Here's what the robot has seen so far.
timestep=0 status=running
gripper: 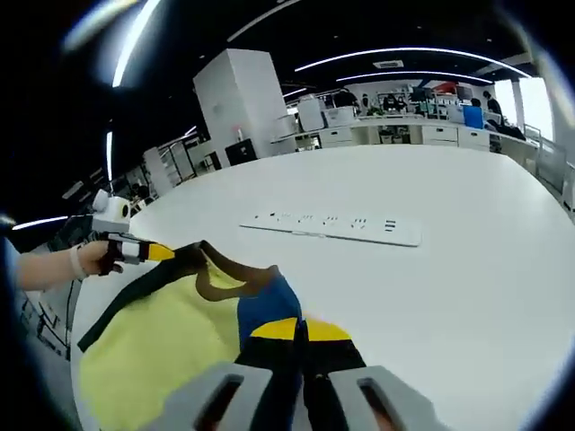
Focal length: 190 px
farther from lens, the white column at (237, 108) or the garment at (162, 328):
the white column
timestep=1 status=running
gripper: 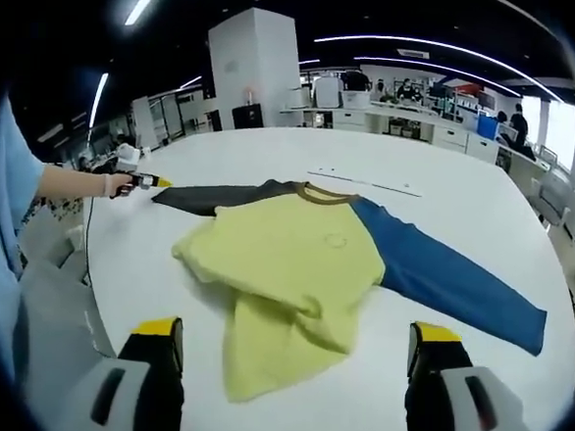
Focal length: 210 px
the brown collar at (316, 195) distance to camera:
16.7 inches
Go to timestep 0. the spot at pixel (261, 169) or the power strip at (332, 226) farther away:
the spot at pixel (261, 169)
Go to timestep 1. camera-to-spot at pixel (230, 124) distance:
116.4 inches
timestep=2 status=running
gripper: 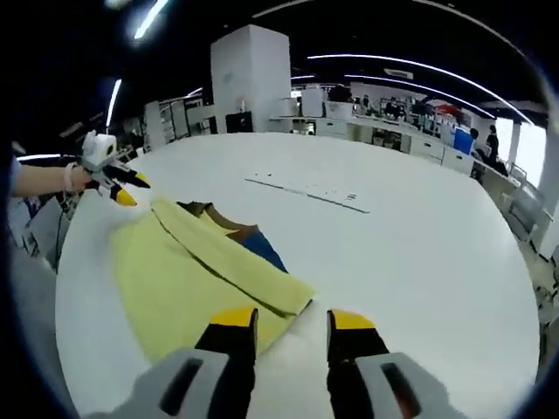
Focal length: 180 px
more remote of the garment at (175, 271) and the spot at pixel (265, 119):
the spot at pixel (265, 119)
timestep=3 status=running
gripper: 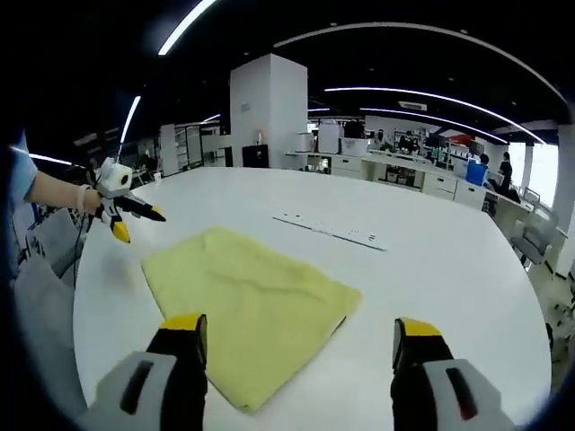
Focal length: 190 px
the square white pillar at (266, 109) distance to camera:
94.1 inches
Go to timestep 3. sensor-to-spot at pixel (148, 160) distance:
154.4 inches
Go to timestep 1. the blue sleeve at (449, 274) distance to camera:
8.5 inches
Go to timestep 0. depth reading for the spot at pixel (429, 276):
5.8 inches
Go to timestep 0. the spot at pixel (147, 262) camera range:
13.1 inches
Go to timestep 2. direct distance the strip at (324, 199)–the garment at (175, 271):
10.6 inches
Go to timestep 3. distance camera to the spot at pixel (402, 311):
8.4 inches
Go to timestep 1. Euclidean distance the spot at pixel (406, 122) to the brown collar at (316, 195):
184.0 inches
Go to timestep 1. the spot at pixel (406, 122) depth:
147.1 inches
